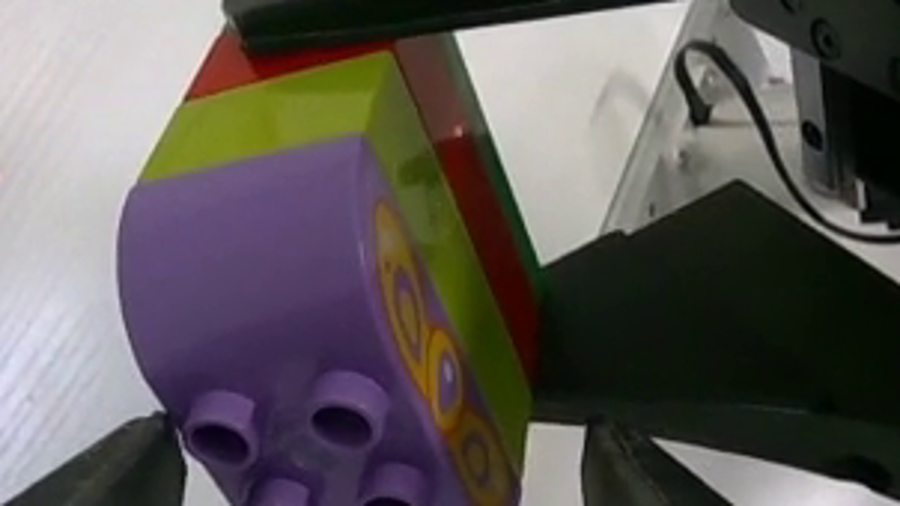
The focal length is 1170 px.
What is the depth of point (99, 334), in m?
0.330
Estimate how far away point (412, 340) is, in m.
0.137
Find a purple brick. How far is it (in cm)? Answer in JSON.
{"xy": [260, 296], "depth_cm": 13.2}
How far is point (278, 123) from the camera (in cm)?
14.5
